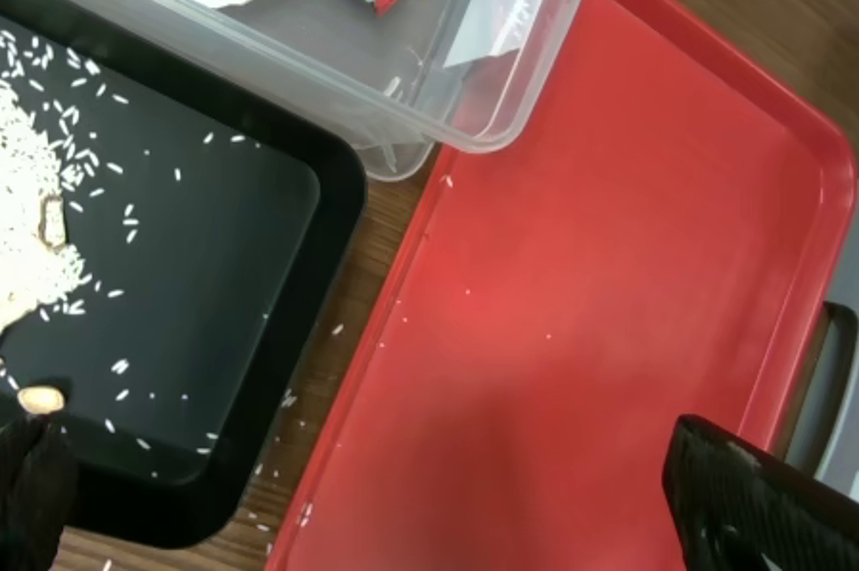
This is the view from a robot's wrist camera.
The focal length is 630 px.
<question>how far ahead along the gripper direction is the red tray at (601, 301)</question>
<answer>24.2 centimetres</answer>
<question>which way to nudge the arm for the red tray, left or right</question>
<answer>Right</answer>
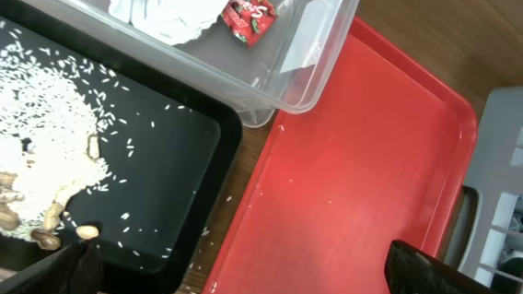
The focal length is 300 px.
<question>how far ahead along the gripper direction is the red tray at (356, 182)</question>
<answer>24.6 centimetres</answer>
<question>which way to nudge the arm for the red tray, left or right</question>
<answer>Right</answer>
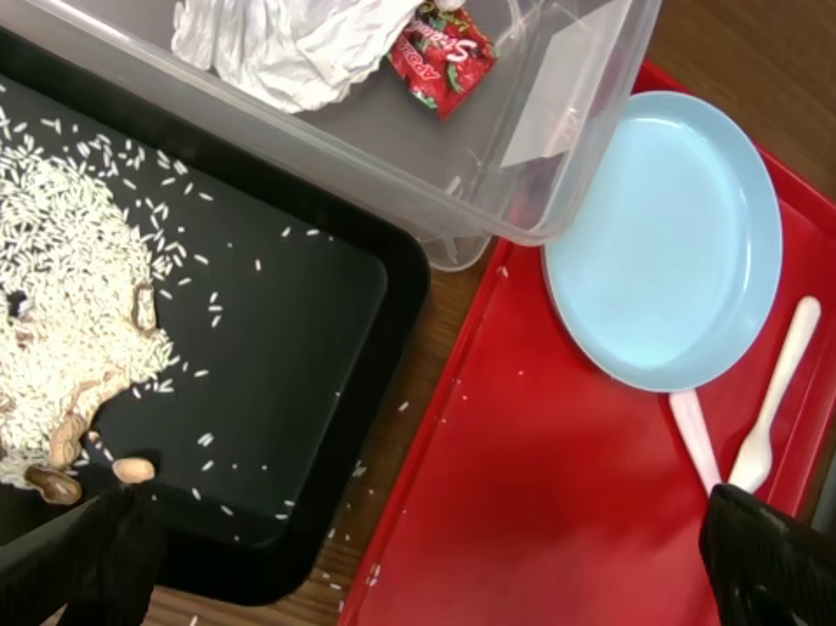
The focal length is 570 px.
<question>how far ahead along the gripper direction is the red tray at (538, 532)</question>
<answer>18.2 centimetres</answer>
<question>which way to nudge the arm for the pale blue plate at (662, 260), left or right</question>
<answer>Right</answer>
